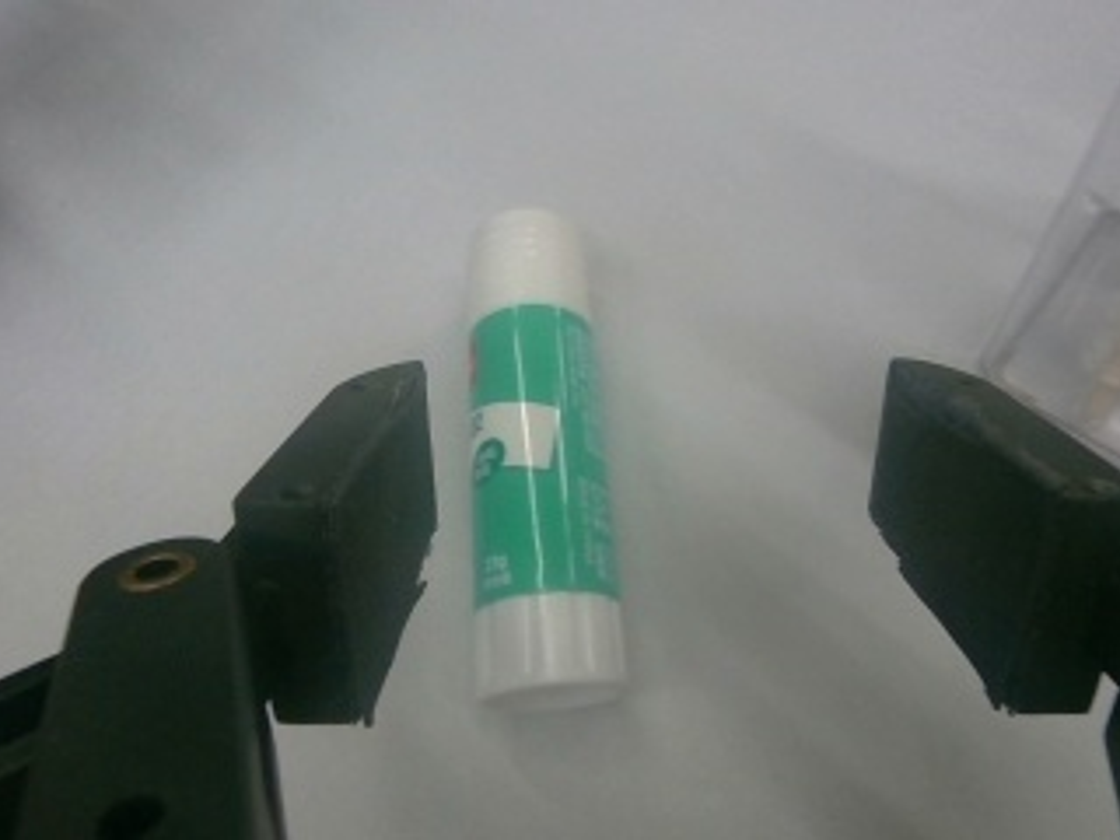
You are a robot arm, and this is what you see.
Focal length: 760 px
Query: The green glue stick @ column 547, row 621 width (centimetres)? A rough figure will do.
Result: 2 cm
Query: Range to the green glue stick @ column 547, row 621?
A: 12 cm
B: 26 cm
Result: A
